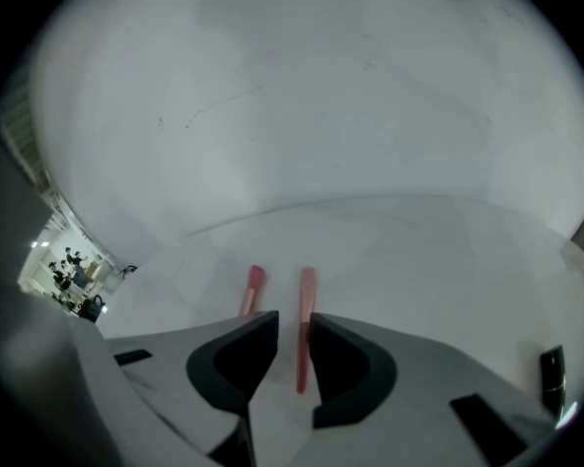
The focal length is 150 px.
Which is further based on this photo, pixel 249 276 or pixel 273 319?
pixel 249 276

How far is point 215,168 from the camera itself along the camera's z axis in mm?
217

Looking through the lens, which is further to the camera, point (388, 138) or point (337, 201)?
point (337, 201)

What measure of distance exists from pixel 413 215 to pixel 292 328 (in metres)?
0.190

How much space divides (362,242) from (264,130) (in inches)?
7.23

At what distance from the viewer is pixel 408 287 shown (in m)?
0.104

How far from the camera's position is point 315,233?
177 mm

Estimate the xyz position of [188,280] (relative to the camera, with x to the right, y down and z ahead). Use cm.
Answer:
(-14.1, 6.3, 17.6)

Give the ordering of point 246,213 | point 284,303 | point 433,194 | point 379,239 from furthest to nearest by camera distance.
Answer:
point 246,213 → point 433,194 → point 379,239 → point 284,303

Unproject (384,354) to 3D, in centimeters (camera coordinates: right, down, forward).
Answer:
(3.9, 5.1, 4.6)

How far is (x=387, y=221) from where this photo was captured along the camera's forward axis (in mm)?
161

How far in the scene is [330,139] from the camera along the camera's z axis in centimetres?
16.5

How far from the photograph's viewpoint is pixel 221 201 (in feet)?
0.843

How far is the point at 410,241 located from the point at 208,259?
254 mm

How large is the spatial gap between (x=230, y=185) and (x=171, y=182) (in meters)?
0.143

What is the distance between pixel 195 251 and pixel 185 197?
0.129 metres

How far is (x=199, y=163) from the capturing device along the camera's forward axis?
0.213 metres

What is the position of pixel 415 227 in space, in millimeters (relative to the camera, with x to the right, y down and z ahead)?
(145, -8, 143)

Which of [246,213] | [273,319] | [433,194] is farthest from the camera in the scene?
[246,213]

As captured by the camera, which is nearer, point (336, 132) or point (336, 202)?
point (336, 132)

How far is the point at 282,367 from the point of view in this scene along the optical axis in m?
0.089

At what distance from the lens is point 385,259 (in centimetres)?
12.9

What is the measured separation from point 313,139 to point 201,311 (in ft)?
0.795
